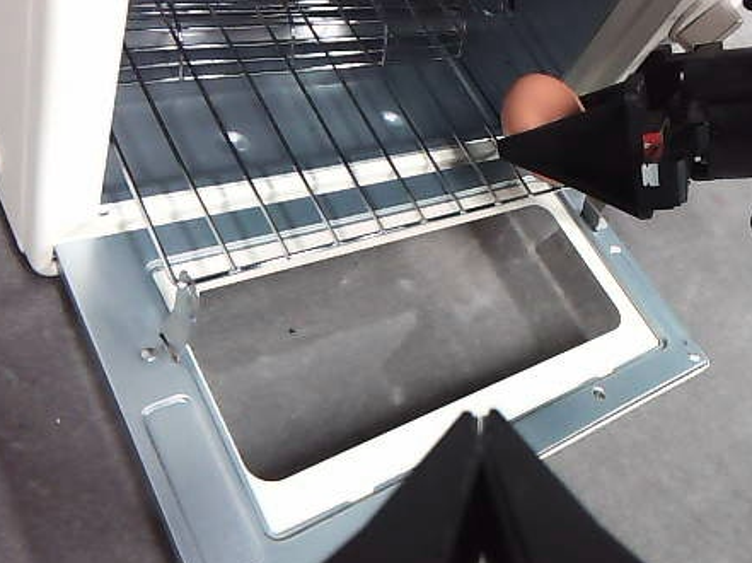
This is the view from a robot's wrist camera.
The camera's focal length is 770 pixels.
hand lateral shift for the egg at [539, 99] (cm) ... 2.8 to the right
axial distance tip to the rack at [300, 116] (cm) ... 32.6
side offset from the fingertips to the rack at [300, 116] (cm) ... 10.2 to the left
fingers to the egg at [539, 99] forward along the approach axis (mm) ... 288
